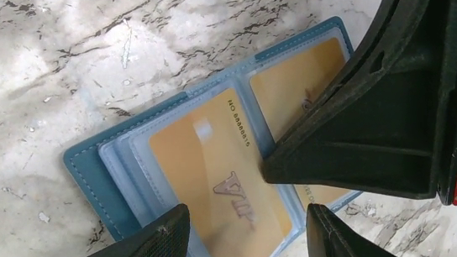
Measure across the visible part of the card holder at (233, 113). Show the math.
Physical size ≈ 9.7 cm
Edge pixels: (199, 85), (283, 249)
Size in pixels = √((283 - 199)² + (249 - 85)²) = 184 px
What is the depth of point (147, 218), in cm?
15.5
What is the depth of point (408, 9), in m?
0.12
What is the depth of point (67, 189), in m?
0.15
